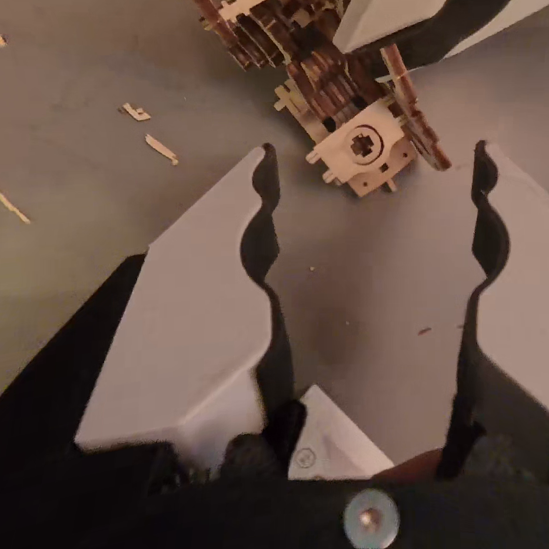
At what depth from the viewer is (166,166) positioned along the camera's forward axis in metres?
0.17

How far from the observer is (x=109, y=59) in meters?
0.16

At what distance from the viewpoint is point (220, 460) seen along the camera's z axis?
0.251 ft

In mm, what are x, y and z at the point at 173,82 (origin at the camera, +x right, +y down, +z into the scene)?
(-34, -68, 165)

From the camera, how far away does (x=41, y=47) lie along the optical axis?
0.16 m

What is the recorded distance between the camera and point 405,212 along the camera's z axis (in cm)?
17.1

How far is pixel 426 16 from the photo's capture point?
0.346ft

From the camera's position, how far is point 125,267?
9.6 cm

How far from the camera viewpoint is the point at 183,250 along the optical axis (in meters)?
0.10

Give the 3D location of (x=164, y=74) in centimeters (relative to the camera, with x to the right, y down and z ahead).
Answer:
(-3.7, -7.0, 16.5)

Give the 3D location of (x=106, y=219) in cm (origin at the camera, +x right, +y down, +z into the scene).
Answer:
(-5.3, -2.1, 17.3)

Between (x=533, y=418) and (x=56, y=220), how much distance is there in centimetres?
15.6

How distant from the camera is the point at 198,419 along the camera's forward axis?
2.77 inches

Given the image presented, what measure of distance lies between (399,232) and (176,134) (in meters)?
0.09
